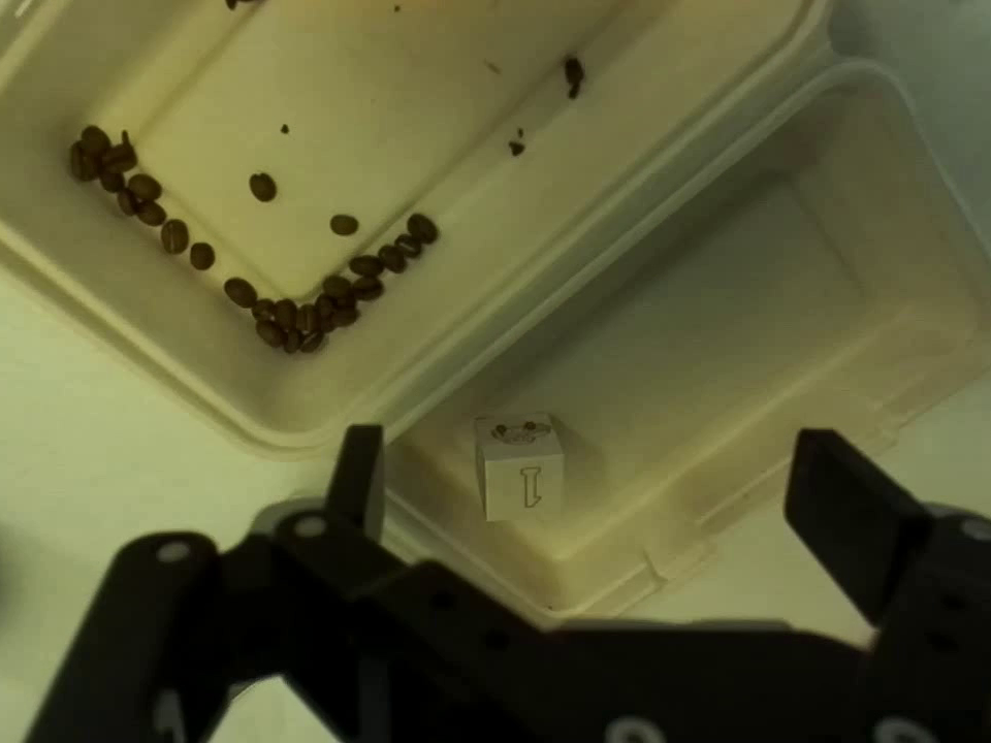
**Question:** Please give distance of the square block seen at [521, 471] from the open beige tray seen at [704, 341]. Answer in cm. A rough figure will do.
**Answer:** 9

**Question:** How wide is the square block from the gripper's point of view? Answer in cm. A rough figure will do.
**Answer:** 3

**Question:** What's the range from the camera to the square block? Answer in cm. A rough figure will do.
**Answer:** 28

